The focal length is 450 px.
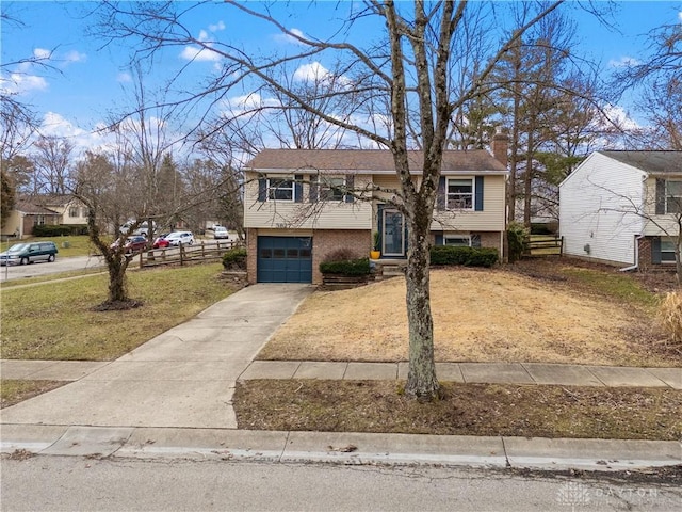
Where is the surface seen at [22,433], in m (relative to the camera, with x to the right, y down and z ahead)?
(-3.50, 1.95, 4.95)

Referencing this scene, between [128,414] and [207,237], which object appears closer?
[128,414]

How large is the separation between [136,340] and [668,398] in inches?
349

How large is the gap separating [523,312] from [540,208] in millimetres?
32124

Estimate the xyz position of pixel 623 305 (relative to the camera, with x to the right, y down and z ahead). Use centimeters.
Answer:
(774, 135, 1232)

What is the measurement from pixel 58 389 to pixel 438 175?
5892 millimetres

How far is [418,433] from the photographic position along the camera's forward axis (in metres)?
4.68

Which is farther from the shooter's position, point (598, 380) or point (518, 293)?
point (518, 293)

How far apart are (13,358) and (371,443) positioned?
22.7 feet

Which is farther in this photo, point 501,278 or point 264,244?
point 264,244

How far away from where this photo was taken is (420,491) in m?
3.71

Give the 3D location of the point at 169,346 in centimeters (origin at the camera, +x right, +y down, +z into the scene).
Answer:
(-328, 173, 864)

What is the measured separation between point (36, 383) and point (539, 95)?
873 centimetres

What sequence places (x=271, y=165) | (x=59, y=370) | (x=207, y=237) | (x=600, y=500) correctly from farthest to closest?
1. (x=207, y=237)
2. (x=271, y=165)
3. (x=59, y=370)
4. (x=600, y=500)

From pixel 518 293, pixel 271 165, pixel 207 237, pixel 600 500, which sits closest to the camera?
pixel 600 500

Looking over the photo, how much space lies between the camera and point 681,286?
14008mm

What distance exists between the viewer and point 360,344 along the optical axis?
27.5ft

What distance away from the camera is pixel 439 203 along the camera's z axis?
17.7 m

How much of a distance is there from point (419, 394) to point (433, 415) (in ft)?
1.20

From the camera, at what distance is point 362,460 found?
4.26m

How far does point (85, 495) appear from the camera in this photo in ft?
12.1

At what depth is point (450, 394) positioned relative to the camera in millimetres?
5574

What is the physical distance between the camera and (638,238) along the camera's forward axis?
65.1 ft
